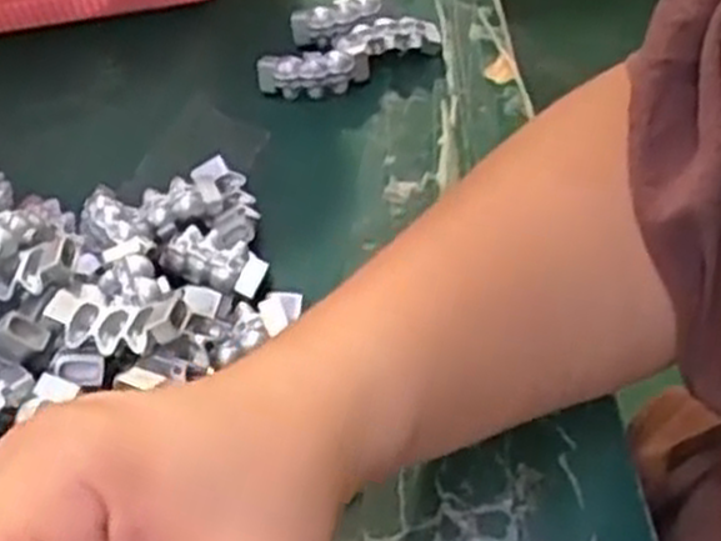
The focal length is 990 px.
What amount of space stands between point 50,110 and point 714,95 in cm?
28.6

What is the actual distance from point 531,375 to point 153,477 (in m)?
0.133

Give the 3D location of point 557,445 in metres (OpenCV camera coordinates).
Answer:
(0.066, 0.058, 0.345)

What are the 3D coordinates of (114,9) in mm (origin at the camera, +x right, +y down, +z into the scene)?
(-116, -122, 451)

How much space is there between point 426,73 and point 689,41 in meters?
0.148

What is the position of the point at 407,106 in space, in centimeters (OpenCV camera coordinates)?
(2.1, -7.3, 43.6)

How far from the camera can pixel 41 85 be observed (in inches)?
17.78

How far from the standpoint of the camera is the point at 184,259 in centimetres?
36.9

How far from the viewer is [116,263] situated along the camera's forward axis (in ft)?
1.147

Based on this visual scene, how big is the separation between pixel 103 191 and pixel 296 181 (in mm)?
77

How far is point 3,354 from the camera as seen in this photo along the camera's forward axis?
0.321 meters

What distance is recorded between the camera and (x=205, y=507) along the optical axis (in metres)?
0.208

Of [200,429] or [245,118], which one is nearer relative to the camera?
[200,429]

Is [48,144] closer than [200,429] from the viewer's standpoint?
No

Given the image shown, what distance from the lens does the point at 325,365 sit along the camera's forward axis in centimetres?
25.0

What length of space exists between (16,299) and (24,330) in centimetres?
3.5

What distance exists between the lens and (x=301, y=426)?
0.753 ft

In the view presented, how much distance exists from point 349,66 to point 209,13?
86 mm

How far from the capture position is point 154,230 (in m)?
0.377

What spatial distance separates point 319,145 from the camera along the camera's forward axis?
0.417m
